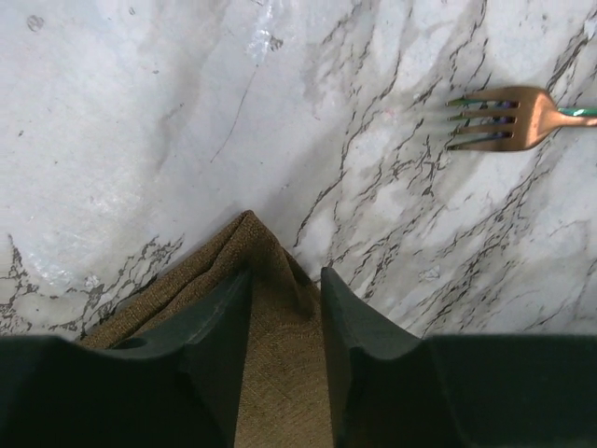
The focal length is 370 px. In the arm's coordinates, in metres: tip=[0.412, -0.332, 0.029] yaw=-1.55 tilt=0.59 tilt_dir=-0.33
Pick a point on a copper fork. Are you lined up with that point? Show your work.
Copper fork: at (525, 114)
Where the gripper would land: (284, 273)
Offset right in the image ≈ 0.103 m
Offset up in the image ≈ 0.062 m
Image right, in the arm's axes = (cos(yaw), sin(yaw)) = (cos(-1.55), sin(-1.55)) = (0.021, -1.000)
Image up, in the arm's axes = (-sin(yaw), cos(yaw)) = (1.000, 0.021)
Move = offset right × image right + offset up × image up = 0.103 × (0.021, -1.000) + 0.062 × (1.000, 0.021) = (0.064, -0.102) m
Target = tip + move = (0.412, -0.332) + (0.064, -0.102) = (0.476, -0.434) m
Distance to move = √(0.064² + (-0.102)²) = 0.120 m
Lined up (within 0.02 m)? 0.120 ≥ 0.02, so no
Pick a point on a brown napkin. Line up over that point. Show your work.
Brown napkin: at (284, 405)
Where the gripper would land: (284, 273)
Offset right in the image ≈ -0.001 m
Offset up in the image ≈ -0.076 m
Image right, in the arm's axes = (cos(yaw), sin(yaw)) = (cos(-1.55), sin(-1.55)) = (0.021, -1.000)
Image up, in the arm's axes = (-sin(yaw), cos(yaw)) = (1.000, 0.021)
Move = offset right × image right + offset up × image up = -0.001 × (0.021, -1.000) + (-0.076) × (1.000, 0.021) = (-0.076, -0.001) m
Target = tip + move = (0.412, -0.332) + (-0.076, -0.001) = (0.336, -0.333) m
Distance to move = √((-0.076)² + (-0.001)²) = 0.076 m
Lined up already (within 0.02 m)? 0.076 ≥ 0.02, so no
